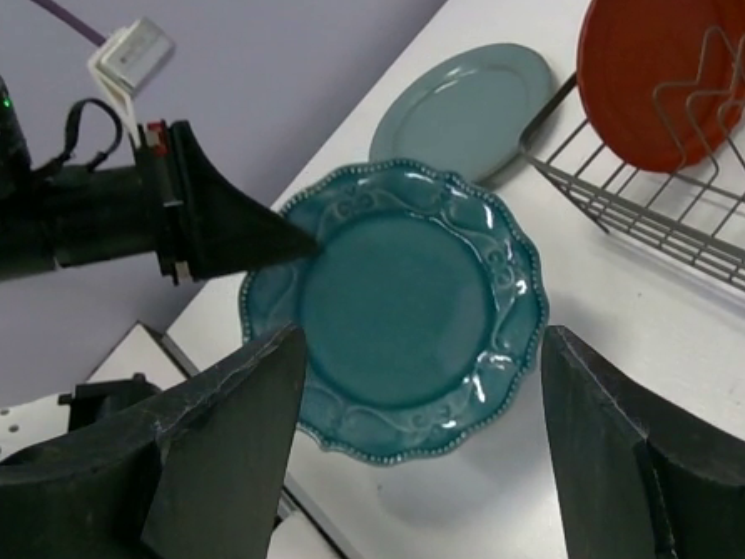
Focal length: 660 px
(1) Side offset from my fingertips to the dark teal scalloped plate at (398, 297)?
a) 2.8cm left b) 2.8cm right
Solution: a
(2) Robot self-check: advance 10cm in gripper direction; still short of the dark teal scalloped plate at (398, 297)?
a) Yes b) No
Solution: a
